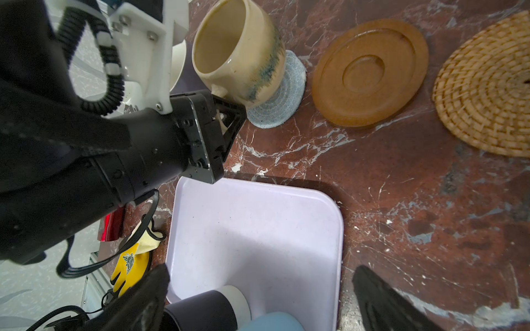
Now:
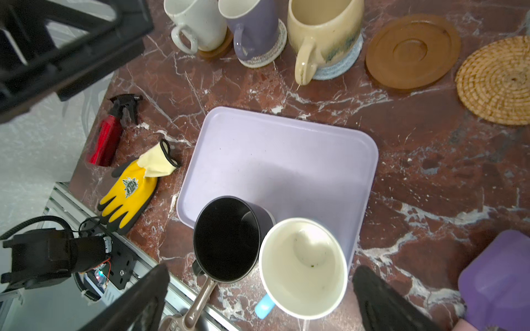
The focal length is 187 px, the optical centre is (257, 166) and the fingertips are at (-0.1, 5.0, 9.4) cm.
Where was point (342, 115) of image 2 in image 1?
[300, 168]
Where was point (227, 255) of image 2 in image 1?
out of view
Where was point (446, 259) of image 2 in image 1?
out of view
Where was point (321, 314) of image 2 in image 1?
out of view
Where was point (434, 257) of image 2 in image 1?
out of view
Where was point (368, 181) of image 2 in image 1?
[336, 254]
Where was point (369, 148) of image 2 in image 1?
[331, 209]
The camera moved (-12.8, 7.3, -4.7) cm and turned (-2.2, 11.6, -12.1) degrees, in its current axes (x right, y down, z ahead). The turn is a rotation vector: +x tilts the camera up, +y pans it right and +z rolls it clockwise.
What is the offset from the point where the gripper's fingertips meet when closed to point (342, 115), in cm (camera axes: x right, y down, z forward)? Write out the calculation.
Same point in image 1: (300, 168)
Lens distortion: small
With the camera's turn undone = (300, 168) rotated by (2.2, -11.6, 12.1) degrees = (261, 166)
Parallax in x = 261 - 342 = -81 px
Pixels from centre = 261 - 257 = 4 px
Depth = (focal length · move right - pixels from centre · move ahead) / parallax = (187 · (-12.8) - 4 · (-4.7)) / (-81) = (-2393.6 - (-18.8)) / (-81) = -2374.8 / (-81) = 29.3 cm
Right of the camera ≈ 13.3 cm
Down from the camera ≈ -7.5 cm
From the fingertips = (right, down, depth) - fingertips = (13.3, -7.5, 29.3) - (-0.1, 5.0, 9.4) = (13.4, -12.5, 19.9) cm
Is that point where the fingertips would close? no
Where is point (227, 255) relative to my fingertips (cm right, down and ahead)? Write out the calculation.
Same point in image 1: out of view, so can't triangulate
Depth ≈ 25.6 cm
Right of the camera ≈ -4.1 cm
Down from the camera ≈ 11.4 cm
From the fingertips = (right, down, depth) - fingertips = (-4.1, 11.4, 25.6) - (-0.1, 5.0, 9.4) = (-4.0, 6.4, 16.2) cm
Is that point where the fingertips would close? no
